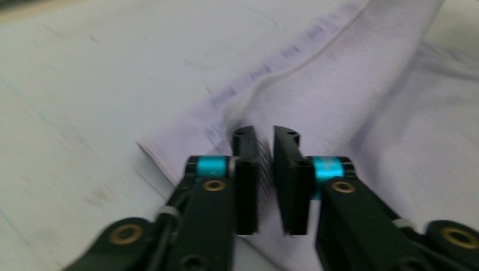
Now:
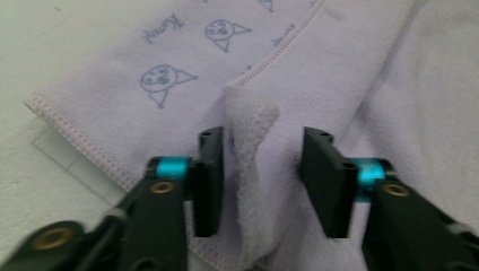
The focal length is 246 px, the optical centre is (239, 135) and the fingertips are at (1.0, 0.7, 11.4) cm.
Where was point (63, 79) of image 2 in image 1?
[160, 128]
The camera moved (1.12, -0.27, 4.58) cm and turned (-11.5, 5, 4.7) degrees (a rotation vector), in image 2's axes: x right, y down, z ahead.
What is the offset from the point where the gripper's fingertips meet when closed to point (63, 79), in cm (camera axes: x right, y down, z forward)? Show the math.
Match in image 1: (160, 128)
Lens distortion: small
Without the rotation = (160, 128) rotated by (11.5, -5, -4.7) degrees = (131, 84)
Parallax in x = 131 - 63 = 68 px
Pixels from centre = 131 - 239 = -108 px
Depth = (focal length * move right - pixels from centre * move ahead) / parallax = (246 * 1.12 - (-108) * 4.58) / 68 = (275.52 - (-494.64)) / 68 = 770.16 / 68 = 11.3 cm
Right of the camera = (x - centre x) * depth / focal length = (63 - 239) * 11.3 / 246 = -8.1 cm
Down from the camera = (y - centre y) * depth / focal length = (79 - 135) * 11.3 / 246 = -2.6 cm
Offset = (right, down, depth) - fingertips = (-8.1, -2.6, 11.3) - (1.0, 0.7, 11.4) = (-9.1, -3.3, -0.1) cm
Between the fingers? no
